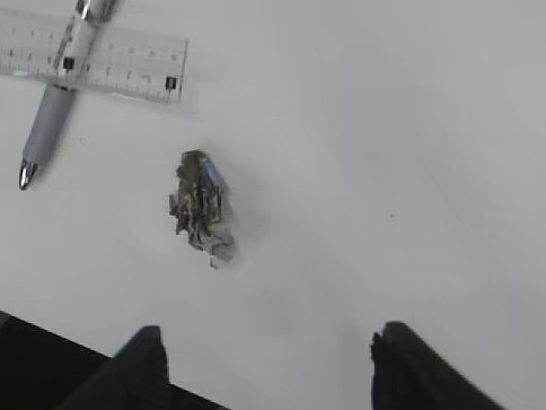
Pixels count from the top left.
Horizontal and vertical move so the jaws point at the ruler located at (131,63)? Answer: Left by 57 millimetres, then up by 36 millimetres.
Find the distance between the ruler and the camera. Answer: 244 millimetres.
